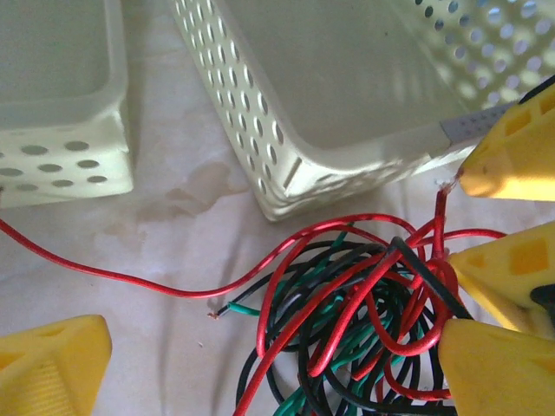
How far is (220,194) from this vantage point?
0.196 metres

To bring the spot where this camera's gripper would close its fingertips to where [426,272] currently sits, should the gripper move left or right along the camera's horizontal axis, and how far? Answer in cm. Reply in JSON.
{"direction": "right", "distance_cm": 4.7}

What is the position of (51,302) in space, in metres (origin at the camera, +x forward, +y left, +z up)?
(0.156, 0.102, -0.042)

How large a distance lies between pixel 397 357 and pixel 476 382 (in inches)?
3.50

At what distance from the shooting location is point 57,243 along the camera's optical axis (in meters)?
0.167

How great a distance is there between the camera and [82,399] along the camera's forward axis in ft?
0.271

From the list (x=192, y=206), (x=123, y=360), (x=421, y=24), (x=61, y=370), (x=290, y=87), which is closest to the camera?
(x=61, y=370)

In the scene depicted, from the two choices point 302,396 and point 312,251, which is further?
point 312,251

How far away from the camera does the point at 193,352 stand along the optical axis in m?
0.160

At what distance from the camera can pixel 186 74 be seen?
0.224m

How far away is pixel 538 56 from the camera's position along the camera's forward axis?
21.2 centimetres

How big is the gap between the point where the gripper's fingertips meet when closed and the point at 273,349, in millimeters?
32

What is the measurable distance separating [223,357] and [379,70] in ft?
0.755

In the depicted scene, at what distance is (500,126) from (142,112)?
18.6 centimetres

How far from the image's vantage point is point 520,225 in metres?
0.232

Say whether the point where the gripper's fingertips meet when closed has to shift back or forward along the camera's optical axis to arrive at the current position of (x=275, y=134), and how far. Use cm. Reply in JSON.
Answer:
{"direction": "forward", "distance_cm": 3.6}

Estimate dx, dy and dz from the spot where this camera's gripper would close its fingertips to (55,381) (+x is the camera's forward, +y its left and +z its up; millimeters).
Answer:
(-21, 47, -3)

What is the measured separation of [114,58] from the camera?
0.398 feet

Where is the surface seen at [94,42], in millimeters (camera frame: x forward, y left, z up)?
(215, 113, 107)

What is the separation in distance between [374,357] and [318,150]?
9.8cm

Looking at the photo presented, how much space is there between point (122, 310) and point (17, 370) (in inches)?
4.01

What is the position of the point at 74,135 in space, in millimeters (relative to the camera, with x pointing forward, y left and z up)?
(124, 73, 28)

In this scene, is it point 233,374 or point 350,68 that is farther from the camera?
point 350,68

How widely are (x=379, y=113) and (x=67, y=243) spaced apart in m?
0.213

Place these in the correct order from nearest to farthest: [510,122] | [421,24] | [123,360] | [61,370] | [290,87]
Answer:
[61,370] → [510,122] → [123,360] → [290,87] → [421,24]

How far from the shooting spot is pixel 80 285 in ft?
0.530

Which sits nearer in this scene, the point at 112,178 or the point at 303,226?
the point at 112,178
